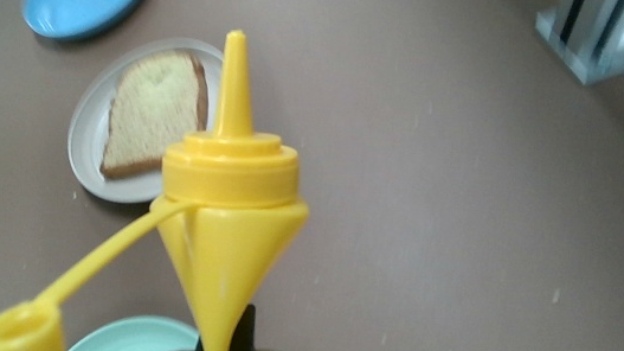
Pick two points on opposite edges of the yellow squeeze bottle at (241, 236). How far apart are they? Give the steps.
True span: about 3.6 cm
Opposite edges: (170, 254), (303, 221)
Span in pixels = sqrt((303 - 170)^2 + (254 - 221)^2) = 137 px
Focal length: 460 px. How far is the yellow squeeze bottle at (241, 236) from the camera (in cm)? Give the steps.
Distance from the camera = focal length * true span / span in pixels = 460 * 3.6 / 137 = 12.1 cm
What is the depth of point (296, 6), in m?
0.545
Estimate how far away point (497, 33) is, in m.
0.448
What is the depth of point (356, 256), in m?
0.378
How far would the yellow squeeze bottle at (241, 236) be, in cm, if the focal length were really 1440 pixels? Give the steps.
Distance from the camera = focal length * true span / span in pixels = 1440 * 3.6 / 137 = 37.8 cm
